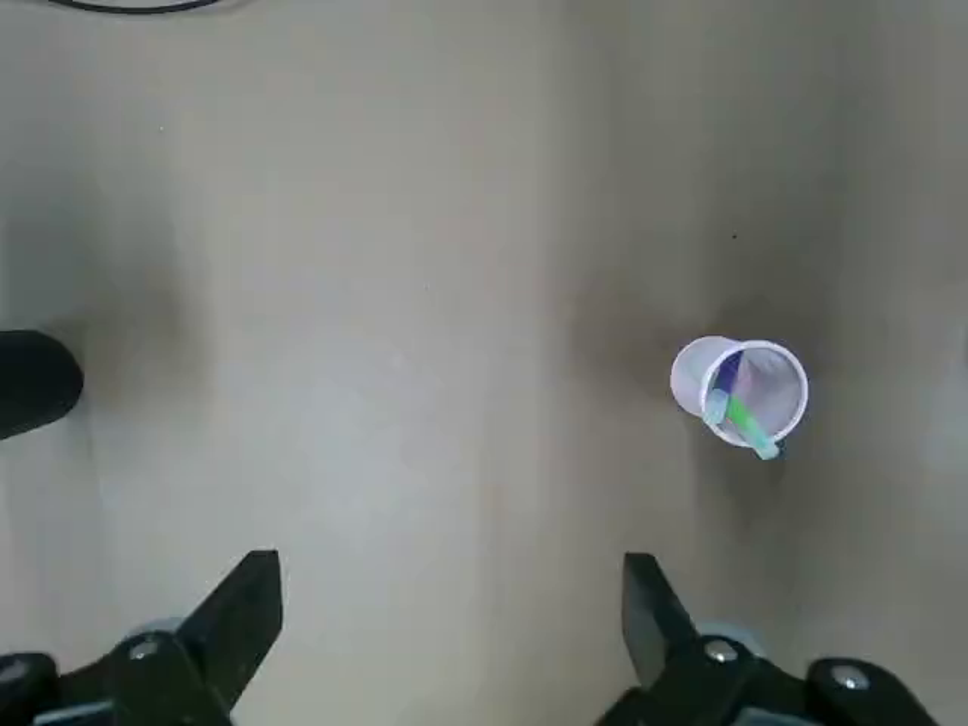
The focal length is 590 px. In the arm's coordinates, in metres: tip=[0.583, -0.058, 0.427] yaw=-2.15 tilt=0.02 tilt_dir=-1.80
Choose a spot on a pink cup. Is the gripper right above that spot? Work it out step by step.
Pink cup: at (696, 372)
Where the gripper would land: (479, 370)
Offset right in the picture ≈ 0.191 m
Offset up in the picture ≈ 0.006 m
Picture right, in the arm's axes = (cos(yaw), sin(yaw)) = (cos(-2.15), sin(-2.15)) = (-0.547, -0.837)
Picture up, in the arm's axes = (-sin(yaw), cos(yaw)) = (0.837, -0.547)
Move = offset right · picture right + offset up · picture up = 0.191 · (-0.547, -0.837) + 0.006 · (0.837, -0.547) = (-0.099, -0.163) m
New position = tip + move = (0.583, -0.058) + (-0.099, -0.163) = (0.484, -0.221) m
Distance to move = √((-0.099)² + (-0.163)²) = 0.191 m
Lined up (within 0.02 m)? 0.191 ≥ 0.02, so no
